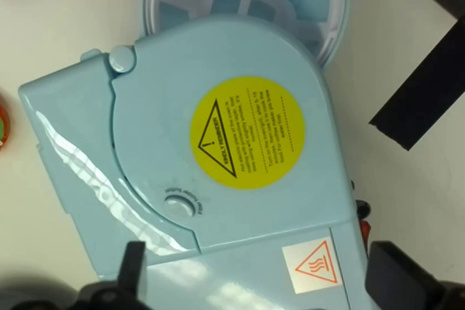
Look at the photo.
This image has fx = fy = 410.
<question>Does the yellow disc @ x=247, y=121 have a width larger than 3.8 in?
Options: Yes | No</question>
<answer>No</answer>
